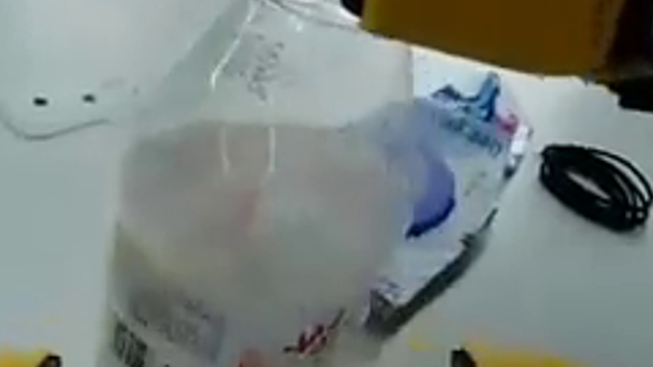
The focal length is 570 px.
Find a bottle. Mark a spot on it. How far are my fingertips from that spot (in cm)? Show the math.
Where the fingertips would meet: pixel (245, 327), depth: about 12.4 cm
Bottle: pixel (268, 199), depth: about 9.0 cm
Forward = object depth - fingertip depth = 9.0 - 12.4 = -3.4 cm
Right of the fingertips: about 0.4 cm
Down from the fingertips: about -3.6 cm
Straight-line distance = sqrt(forward^2 + right^2 + down^2) = sqrt((-3.4)^2 + 0.4^2 + (-3.6)^2) = 5.0 cm
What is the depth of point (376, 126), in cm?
9.5
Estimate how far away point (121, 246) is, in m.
0.110
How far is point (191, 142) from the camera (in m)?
0.094
